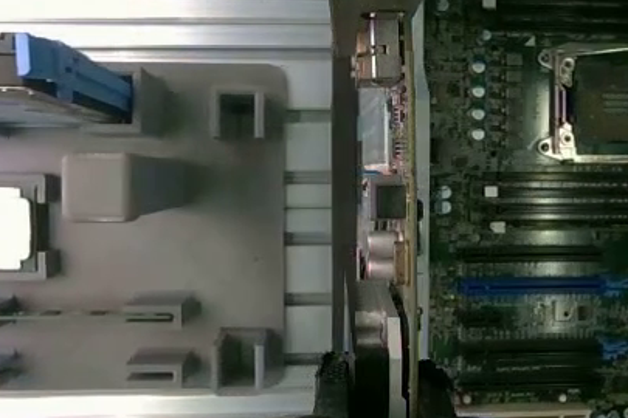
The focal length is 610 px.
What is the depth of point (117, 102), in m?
0.331
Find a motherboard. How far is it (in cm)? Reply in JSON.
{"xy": [625, 251], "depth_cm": 39.2}
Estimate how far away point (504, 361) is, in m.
0.390
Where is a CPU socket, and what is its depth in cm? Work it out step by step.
Position in the image: (614, 93)
Opposite edges: (612, 45), (612, 161)
Size in the image = 161 − 45 = 116 px
Physical size ≈ 7.4 cm
Depth = focal length × physical size ÷ size in the image = 610 × 7.4 ÷ 116 = 38.9 cm
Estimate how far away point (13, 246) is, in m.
0.366
